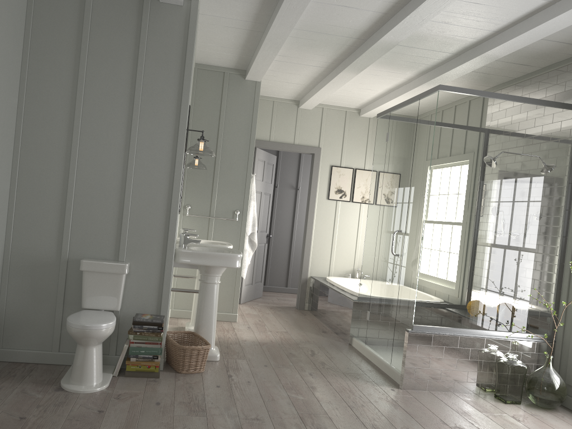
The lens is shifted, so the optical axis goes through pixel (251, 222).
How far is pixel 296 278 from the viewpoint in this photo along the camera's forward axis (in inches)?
315

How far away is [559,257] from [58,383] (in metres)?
3.88

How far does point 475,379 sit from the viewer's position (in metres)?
3.87

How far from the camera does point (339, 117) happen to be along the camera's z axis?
665 cm

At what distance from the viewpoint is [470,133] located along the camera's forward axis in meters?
3.84

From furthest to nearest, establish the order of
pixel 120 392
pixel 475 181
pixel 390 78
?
pixel 390 78 > pixel 475 181 > pixel 120 392

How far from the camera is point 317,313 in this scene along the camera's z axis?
623cm

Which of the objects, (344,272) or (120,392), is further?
(344,272)

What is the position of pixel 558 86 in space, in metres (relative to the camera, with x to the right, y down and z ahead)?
(2.62, -1.15, 4.20)

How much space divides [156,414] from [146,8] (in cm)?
275

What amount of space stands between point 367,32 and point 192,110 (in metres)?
2.11

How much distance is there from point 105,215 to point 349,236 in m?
3.96

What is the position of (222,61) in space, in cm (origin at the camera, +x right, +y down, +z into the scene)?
(-31, -169, 520)

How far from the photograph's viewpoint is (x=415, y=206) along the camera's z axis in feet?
13.1

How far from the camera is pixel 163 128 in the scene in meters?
3.61

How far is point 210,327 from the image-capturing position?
160 inches

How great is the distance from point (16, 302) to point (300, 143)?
4.19 meters

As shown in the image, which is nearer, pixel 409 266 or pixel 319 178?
pixel 409 266

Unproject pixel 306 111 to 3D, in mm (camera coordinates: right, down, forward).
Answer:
(735, -1479, 6589)

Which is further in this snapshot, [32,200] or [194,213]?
[194,213]

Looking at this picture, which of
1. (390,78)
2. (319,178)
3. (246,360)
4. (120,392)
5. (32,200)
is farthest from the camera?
(319,178)

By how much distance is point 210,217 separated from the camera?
5396 mm

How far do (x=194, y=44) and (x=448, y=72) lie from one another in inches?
93.9
